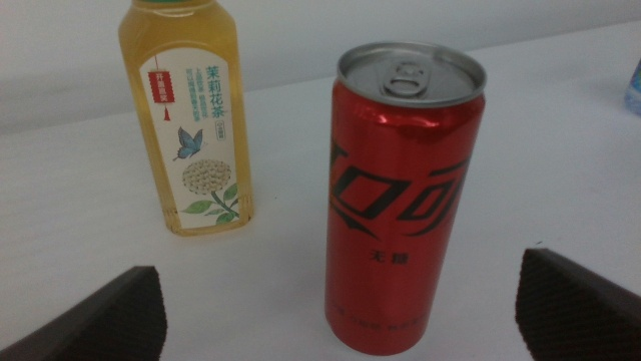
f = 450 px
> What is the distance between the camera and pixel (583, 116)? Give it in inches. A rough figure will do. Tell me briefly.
The camera is 18 inches from pixel (583, 116).
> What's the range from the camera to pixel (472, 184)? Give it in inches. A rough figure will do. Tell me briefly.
That's 14 inches.
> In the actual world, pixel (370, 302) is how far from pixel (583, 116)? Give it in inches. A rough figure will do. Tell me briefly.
About 14 inches, straight-line.
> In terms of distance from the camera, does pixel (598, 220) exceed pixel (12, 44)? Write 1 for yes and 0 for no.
0
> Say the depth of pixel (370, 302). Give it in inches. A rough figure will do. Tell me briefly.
The depth is 8 inches.
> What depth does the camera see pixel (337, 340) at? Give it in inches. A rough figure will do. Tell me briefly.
Estimated at 10 inches.
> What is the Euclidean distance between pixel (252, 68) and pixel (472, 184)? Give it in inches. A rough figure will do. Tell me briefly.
That's roughly 11 inches.
